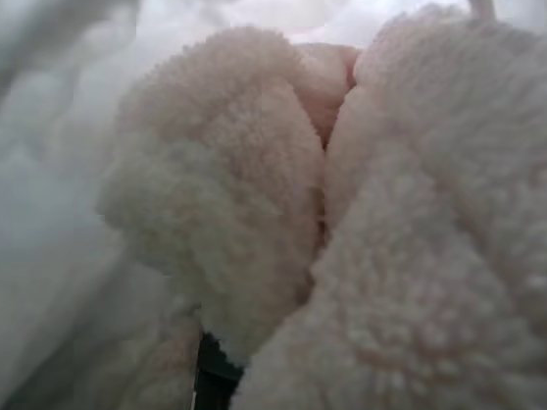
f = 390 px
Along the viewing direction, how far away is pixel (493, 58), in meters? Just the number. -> 0.064
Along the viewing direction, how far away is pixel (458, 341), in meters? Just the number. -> 0.054
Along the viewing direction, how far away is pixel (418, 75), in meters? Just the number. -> 0.076
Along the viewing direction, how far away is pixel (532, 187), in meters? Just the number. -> 0.056
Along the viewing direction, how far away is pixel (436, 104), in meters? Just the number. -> 0.065
